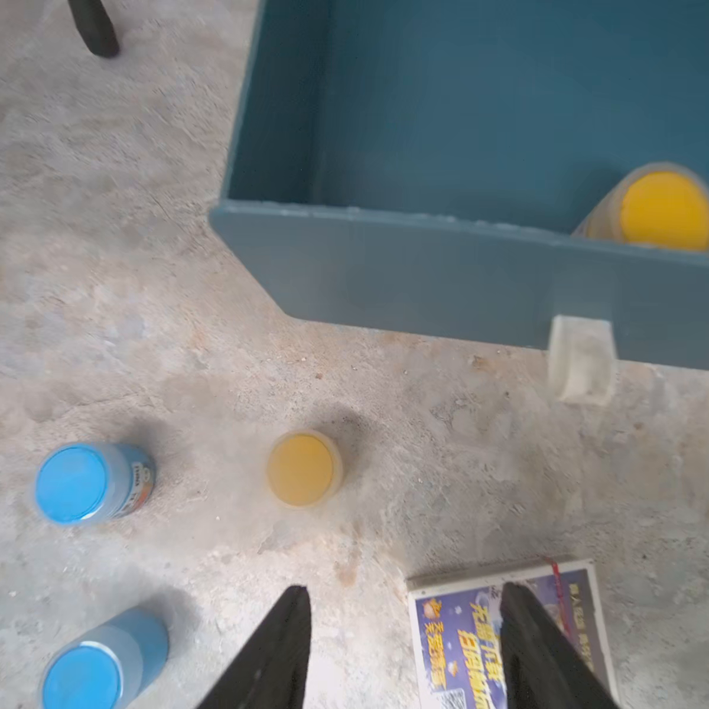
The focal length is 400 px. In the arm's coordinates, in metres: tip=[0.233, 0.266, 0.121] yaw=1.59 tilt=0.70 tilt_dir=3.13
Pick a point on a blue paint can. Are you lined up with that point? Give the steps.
Blue paint can: pixel (93, 478)
Going straight down, the gripper lands at: (402, 533)
Gap right in the picture ≈ -0.132 m
Gap up in the picture ≈ 0.025 m
Picture right, in the arm's axes = (cos(yaw), sin(yaw)) = (cos(1.59), sin(1.59)) = (-0.019, 1.000)
Picture up, in the arm's axes = (-sin(yaw), cos(yaw)) = (-1.000, -0.019)
Move = gap right × picture right + gap up × picture up = -0.132 × (-0.019, 1.000) + 0.025 × (-1.000, -0.019) = (-0.022, -0.132) m
New position = tip + move = (0.233, 0.266) + (-0.022, -0.132) = (0.211, 0.134) m
Length of the move = √((-0.022)² + (-0.132)²) = 0.134 m
Lined up (within 0.02 m)? 0.134 ≥ 0.02, so no
